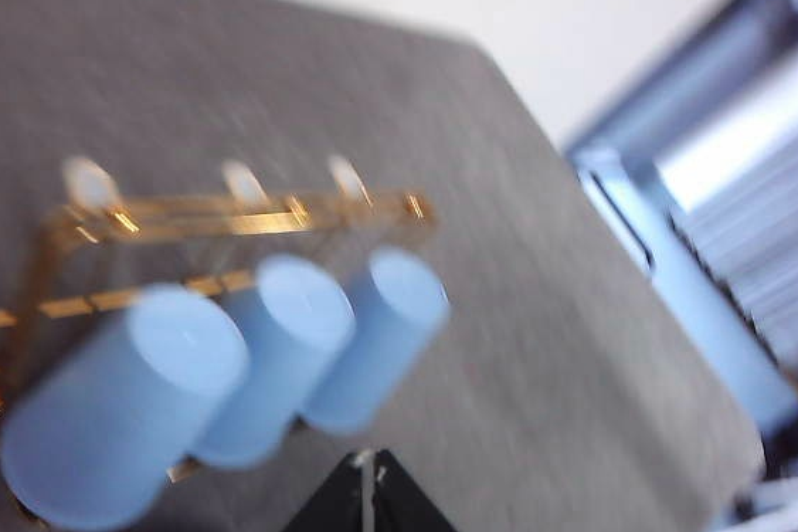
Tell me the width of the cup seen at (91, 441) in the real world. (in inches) 2.7 inches
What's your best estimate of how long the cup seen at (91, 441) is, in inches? 5.1 inches
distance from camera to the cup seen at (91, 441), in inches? 11.1 inches
